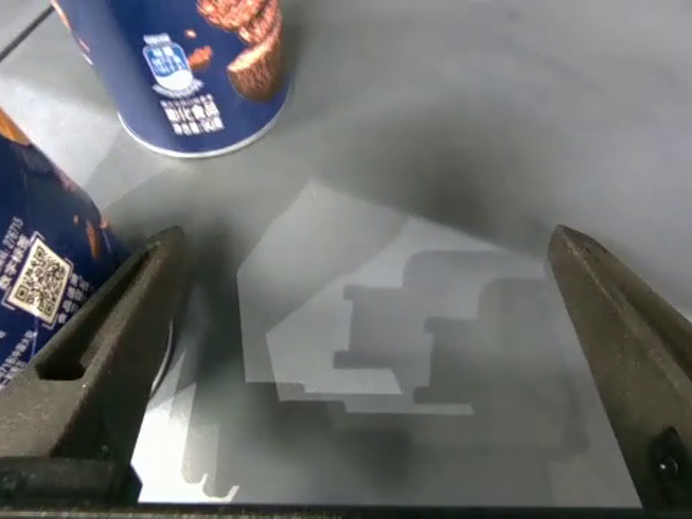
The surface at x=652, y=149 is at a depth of 16.8 centimetres.
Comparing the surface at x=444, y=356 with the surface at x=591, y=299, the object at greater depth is the surface at x=444, y=356.
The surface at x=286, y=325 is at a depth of 14.4 centimetres.
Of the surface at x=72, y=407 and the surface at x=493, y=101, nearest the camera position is the surface at x=72, y=407.
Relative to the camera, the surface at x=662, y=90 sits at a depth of 17.9 centimetres.
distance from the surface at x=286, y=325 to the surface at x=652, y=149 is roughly 14.2 centimetres
